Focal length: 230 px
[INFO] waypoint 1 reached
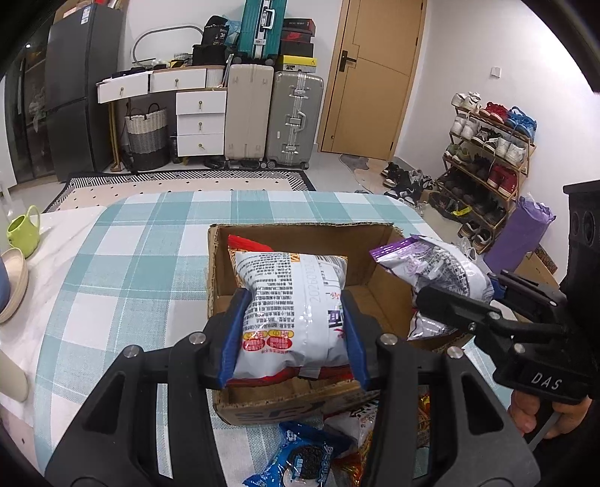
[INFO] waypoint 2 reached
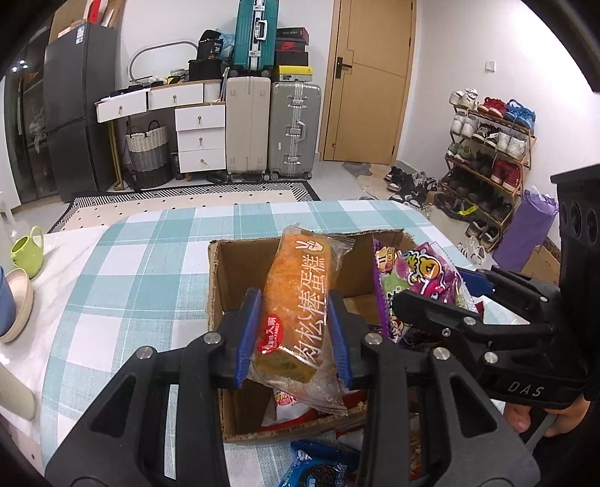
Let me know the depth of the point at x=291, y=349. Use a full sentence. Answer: The point at x=291, y=349 appears at a camera distance of 10.1 cm.
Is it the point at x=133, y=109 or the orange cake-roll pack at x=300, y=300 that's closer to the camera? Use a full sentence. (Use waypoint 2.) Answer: Of the point at x=133, y=109 and the orange cake-roll pack at x=300, y=300, nearest the camera position is the orange cake-roll pack at x=300, y=300.
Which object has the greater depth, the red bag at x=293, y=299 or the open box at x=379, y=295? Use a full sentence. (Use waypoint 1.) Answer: Ranking the red bag at x=293, y=299 and the open box at x=379, y=295 by depth, the farther comes out as the open box.
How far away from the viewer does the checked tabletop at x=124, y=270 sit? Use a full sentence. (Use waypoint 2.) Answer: The checked tabletop at x=124, y=270 appears at a camera distance of 34.7 cm.
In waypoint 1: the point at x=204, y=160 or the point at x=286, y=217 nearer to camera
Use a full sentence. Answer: The nearer to the camera, of the point at x=204, y=160 and the point at x=286, y=217, is the point at x=286, y=217.
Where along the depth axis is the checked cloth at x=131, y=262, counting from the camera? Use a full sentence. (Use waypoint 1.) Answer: As far as I can tell, the checked cloth at x=131, y=262 is 35.1 cm from the camera.
